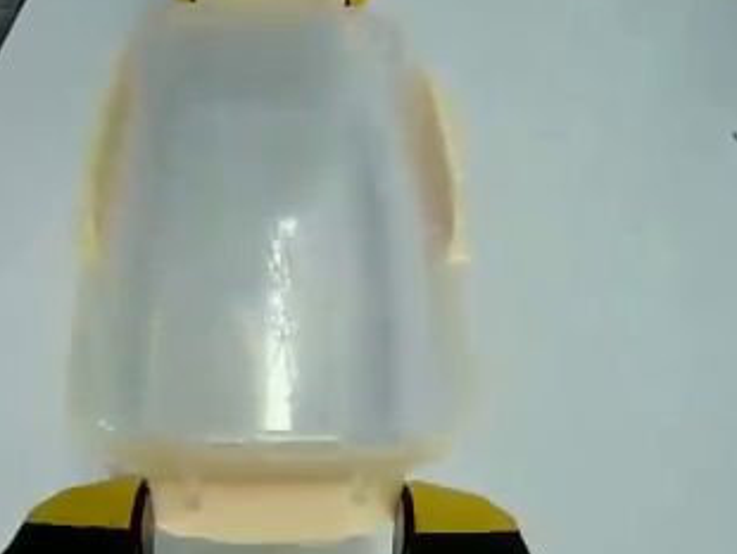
(1) For this image, determine the depth of the spot at pixel (695, 269).
Solution: 27.9 centimetres
(2) Is the spot at pixel (609, 521) nearer than 9 centimetres to the camera or not? True or false?
Solution: false
(3) Give me the range from the camera to the spot at pixel (391, 355).
Solution: 20.8 centimetres
